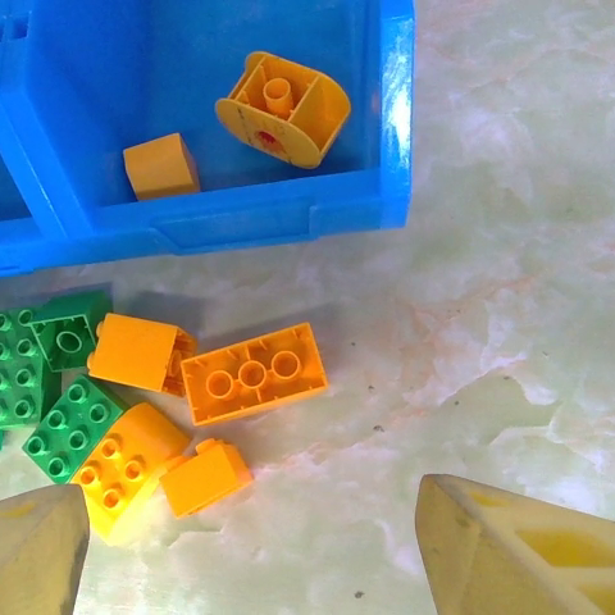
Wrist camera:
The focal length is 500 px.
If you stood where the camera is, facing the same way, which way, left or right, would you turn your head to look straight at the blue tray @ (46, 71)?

Left.

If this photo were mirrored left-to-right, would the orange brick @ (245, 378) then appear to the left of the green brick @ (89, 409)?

Yes.

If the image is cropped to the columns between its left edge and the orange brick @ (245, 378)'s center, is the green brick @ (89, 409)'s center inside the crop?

Yes.

